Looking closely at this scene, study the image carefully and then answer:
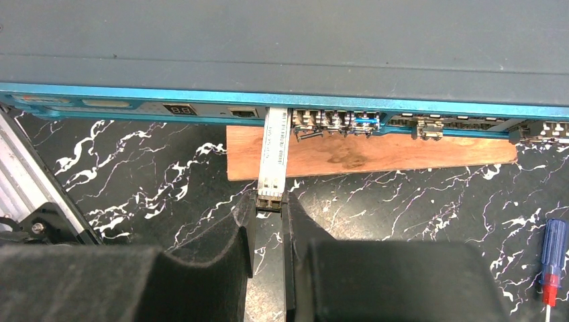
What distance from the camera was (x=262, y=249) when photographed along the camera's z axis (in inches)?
16.74

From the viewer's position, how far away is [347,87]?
5.36 inches

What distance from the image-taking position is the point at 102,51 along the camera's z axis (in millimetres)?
145

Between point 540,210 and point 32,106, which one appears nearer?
point 32,106

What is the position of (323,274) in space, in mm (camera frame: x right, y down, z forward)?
(4, 12, 32)

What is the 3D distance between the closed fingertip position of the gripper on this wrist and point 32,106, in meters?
0.148

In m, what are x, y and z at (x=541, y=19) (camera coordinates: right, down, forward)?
(0.124, -0.070, 0.139)

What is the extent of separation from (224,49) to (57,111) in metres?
0.116

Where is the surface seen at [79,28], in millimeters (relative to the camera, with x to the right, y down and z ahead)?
(-106, -70, 149)

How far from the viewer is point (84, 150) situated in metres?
0.457

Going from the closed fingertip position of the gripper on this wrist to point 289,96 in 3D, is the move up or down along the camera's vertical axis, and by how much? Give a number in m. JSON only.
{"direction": "up", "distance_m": 0.050}

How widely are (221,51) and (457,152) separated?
1.368ft

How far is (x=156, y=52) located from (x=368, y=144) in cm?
35.3

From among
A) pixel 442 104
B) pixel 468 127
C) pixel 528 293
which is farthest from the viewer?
pixel 528 293

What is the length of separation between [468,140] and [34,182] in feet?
2.213

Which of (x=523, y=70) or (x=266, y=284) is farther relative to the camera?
(x=266, y=284)

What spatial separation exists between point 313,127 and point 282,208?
0.056m

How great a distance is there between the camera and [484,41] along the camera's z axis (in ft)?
0.452

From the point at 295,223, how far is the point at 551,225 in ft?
1.662

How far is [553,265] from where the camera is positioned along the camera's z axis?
0.401 m

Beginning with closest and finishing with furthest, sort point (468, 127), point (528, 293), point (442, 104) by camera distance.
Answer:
1. point (442, 104)
2. point (468, 127)
3. point (528, 293)

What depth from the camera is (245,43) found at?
0.143m

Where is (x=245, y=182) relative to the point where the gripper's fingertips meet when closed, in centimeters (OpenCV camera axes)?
(-5.1, 1.0, 29.5)

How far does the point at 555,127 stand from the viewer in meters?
0.137

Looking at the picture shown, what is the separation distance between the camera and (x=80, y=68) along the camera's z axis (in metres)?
0.144

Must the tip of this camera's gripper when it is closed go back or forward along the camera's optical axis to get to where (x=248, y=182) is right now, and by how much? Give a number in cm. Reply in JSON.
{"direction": "forward", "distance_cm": 29.5}
